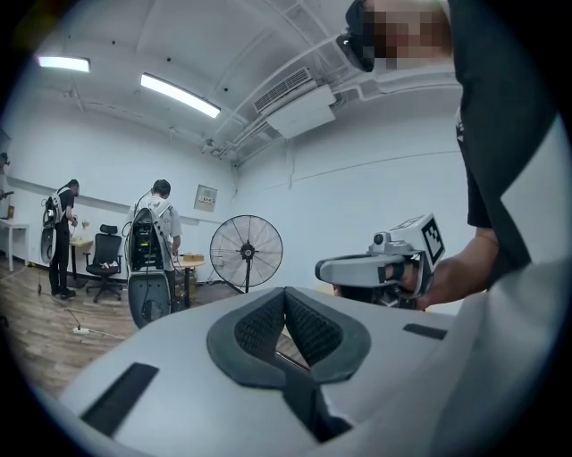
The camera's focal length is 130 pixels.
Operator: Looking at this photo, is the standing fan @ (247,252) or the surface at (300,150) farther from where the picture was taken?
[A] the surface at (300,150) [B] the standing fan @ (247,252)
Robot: A
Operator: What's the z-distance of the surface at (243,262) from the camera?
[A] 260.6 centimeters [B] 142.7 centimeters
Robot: B
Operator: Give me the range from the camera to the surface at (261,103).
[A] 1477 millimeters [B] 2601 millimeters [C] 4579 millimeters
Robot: A
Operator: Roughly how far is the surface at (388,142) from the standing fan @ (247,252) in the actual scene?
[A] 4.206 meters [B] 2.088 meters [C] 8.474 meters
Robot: B
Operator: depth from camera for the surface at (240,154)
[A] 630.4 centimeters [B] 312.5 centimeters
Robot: B
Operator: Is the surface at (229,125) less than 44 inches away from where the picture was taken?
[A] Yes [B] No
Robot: B
